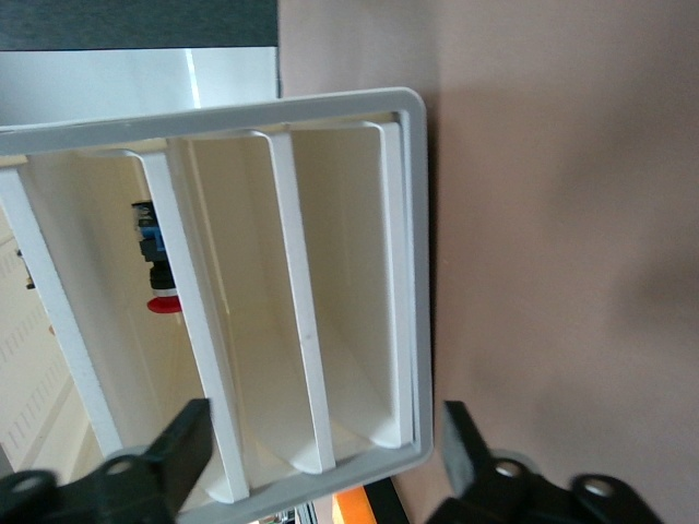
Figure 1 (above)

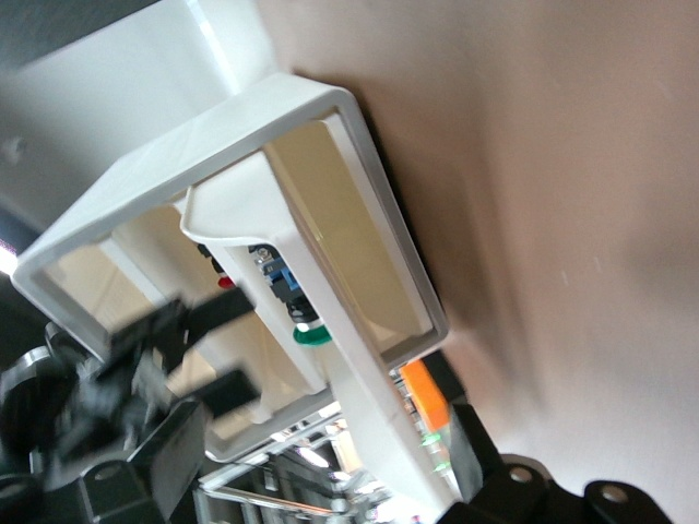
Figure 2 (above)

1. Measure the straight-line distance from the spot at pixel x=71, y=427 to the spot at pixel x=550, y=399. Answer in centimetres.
30.8 centimetres.
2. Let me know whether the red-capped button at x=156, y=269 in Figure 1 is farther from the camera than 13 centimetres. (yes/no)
Yes.
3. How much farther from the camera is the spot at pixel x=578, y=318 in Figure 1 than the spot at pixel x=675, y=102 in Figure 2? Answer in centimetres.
9.0 centimetres.
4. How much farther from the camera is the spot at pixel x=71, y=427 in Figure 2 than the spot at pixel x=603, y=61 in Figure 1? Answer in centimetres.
13.2 centimetres.
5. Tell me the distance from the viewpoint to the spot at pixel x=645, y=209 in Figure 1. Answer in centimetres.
14.1 centimetres.
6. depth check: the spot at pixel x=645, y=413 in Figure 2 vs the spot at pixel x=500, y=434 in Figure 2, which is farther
The spot at pixel x=500, y=434 in Figure 2.
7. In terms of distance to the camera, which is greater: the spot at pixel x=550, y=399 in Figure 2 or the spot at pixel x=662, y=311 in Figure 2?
The spot at pixel x=550, y=399 in Figure 2.
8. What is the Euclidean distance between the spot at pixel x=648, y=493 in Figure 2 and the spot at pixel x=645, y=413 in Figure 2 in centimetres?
5.9 centimetres.
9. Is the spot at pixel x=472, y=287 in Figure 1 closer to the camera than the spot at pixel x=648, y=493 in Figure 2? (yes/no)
No.
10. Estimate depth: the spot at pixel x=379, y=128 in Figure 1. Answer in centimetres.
25.4 centimetres.
